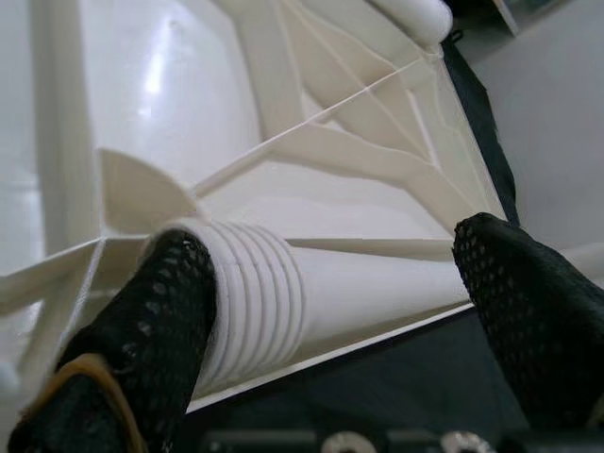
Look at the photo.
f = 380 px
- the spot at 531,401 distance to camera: 6.9 centimetres
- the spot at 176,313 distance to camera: 6.8 centimetres
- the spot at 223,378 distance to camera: 8.3 centimetres
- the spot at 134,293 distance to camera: 6.5 centimetres
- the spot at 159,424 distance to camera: 6.2 centimetres
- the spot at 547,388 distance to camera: 6.6 centimetres
